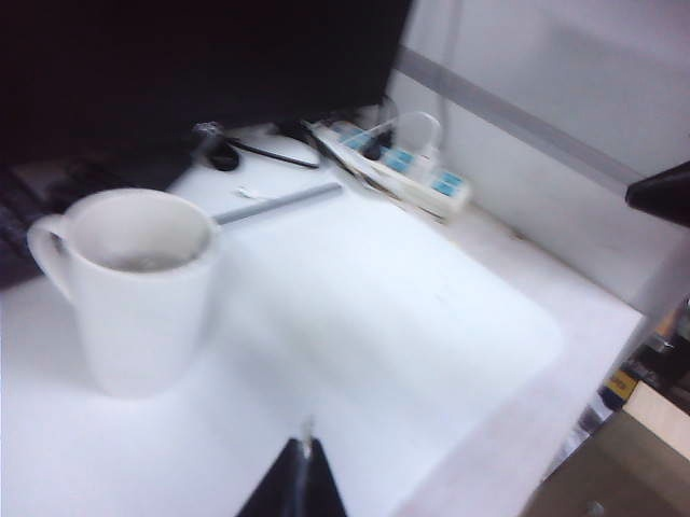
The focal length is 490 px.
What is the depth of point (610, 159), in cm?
66.7
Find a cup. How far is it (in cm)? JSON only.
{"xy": [130, 253], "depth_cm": 32.8}
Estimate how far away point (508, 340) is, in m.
0.49
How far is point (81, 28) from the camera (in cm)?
33.1
